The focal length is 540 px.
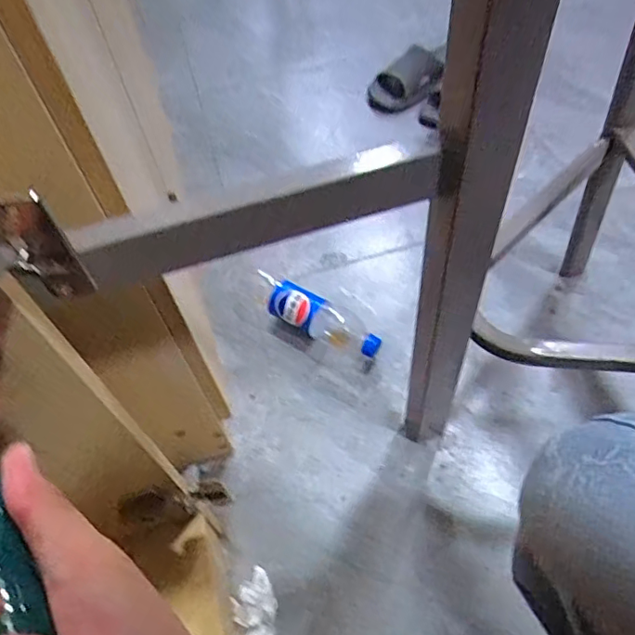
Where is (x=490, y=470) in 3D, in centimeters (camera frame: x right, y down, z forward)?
(21.2, 18.7, 65.9)

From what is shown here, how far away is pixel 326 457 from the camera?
0.689 meters

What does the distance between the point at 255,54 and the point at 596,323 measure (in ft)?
3.199

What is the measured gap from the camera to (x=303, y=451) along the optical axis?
0.695 metres

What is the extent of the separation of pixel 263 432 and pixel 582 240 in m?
0.536

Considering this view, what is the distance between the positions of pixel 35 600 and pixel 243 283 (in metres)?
0.674

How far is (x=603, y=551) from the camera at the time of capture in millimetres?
273

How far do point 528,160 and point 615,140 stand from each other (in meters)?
0.328

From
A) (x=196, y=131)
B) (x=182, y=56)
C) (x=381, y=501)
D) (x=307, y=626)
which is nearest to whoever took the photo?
(x=307, y=626)

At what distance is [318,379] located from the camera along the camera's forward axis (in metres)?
0.753

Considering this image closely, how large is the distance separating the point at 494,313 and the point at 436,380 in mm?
154

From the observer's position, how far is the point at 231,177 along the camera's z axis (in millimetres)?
1016

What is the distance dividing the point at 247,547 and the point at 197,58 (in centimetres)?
117.2

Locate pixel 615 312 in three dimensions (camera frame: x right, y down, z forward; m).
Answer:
(0.423, -0.007, 0.765)

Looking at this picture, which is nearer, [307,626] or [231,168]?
[307,626]

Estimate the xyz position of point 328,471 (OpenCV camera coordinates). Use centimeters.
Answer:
(1.3, 19.3, 67.7)

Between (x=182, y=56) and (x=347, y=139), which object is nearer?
(x=347, y=139)

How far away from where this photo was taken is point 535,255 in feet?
2.725

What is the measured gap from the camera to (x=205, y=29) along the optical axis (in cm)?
141.0

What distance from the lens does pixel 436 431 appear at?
2.264 feet

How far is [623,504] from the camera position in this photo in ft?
0.904

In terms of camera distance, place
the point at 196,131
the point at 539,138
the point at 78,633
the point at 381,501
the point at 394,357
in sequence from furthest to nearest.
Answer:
the point at 196,131
the point at 539,138
the point at 394,357
the point at 381,501
the point at 78,633

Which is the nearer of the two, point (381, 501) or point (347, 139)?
point (381, 501)
